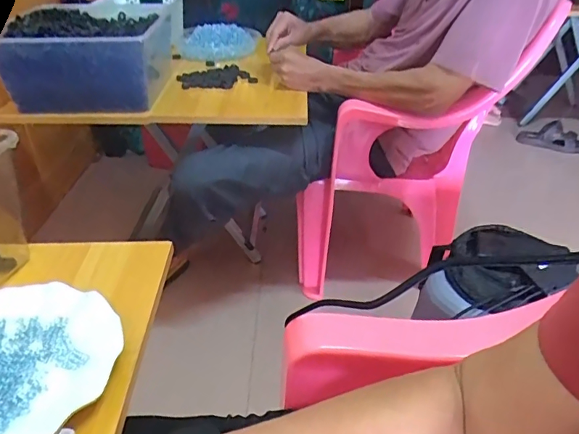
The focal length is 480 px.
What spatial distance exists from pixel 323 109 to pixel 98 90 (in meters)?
0.468

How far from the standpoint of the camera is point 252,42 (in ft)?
4.072

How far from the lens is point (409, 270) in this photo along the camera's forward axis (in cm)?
134.5

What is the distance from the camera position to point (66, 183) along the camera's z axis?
5.800 feet

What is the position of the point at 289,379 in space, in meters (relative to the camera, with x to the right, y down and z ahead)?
(0.000, 0.156, 0.458)

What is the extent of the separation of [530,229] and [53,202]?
2282mm

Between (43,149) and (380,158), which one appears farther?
(43,149)

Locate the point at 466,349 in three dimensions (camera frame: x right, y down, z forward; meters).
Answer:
(0.168, 0.126, 0.454)

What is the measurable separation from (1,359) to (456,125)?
0.890 meters

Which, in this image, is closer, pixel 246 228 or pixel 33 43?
pixel 33 43

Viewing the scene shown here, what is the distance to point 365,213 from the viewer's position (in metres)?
1.243

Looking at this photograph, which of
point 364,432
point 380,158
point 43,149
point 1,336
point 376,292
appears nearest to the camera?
point 364,432

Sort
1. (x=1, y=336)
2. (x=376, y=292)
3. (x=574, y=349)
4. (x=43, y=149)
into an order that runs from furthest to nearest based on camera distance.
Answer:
(x=43, y=149) > (x=376, y=292) > (x=1, y=336) > (x=574, y=349)

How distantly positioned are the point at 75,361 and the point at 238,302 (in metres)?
0.833

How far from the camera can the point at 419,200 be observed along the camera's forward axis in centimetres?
114.3

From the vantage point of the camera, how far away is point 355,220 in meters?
1.257

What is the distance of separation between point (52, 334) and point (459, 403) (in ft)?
1.170

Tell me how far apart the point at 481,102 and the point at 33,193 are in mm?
1461

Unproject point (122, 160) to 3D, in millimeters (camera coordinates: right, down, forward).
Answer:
(-662, -227, 1903)

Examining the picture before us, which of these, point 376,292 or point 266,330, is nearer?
point 266,330

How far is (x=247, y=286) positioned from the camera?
1353 millimetres

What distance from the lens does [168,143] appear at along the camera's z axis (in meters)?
1.175

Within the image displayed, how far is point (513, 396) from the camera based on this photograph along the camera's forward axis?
0.867 feet
